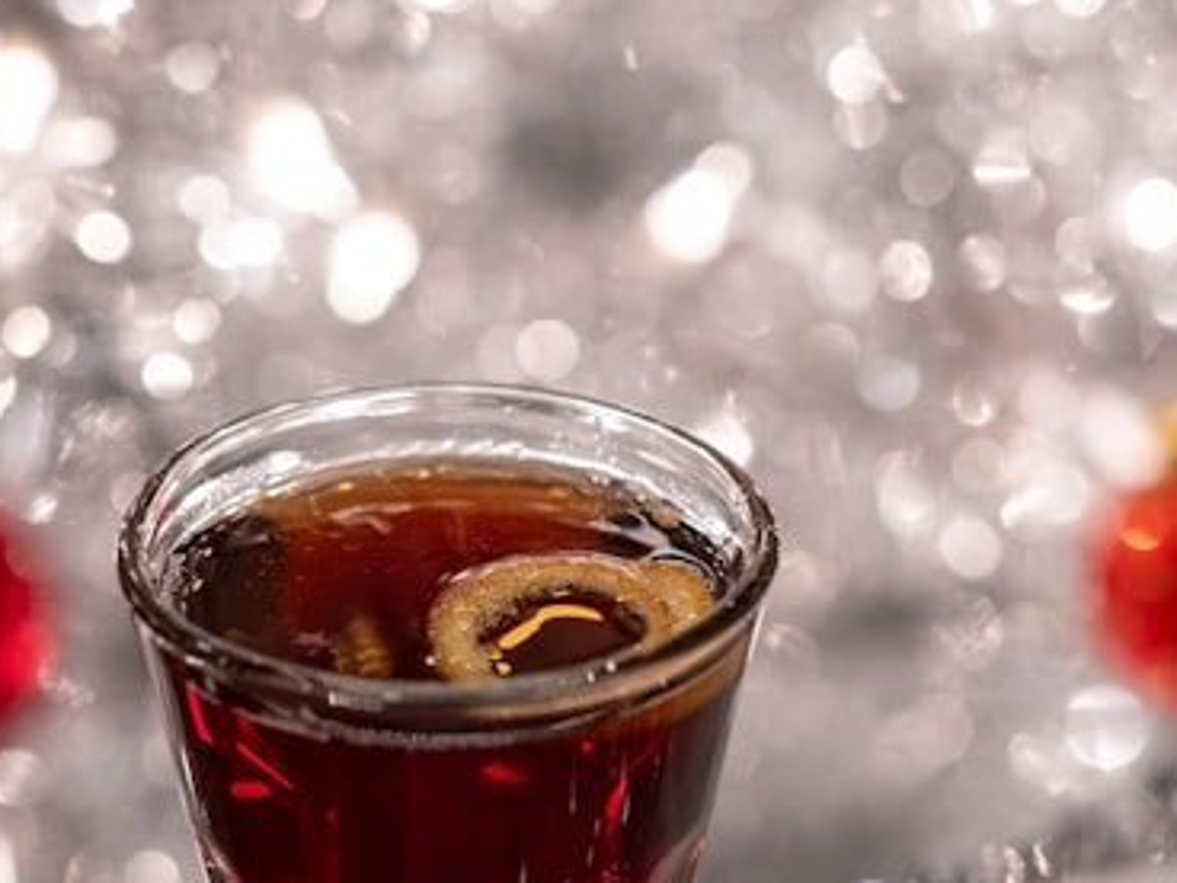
Operator: Along its longest axis, how long is the orange peel garnish?
Robot: roughly 3.4 cm
Operator: If I'm looking through this camera, how far away is the orange peel garnish?
Robot: roughly 55.0 cm
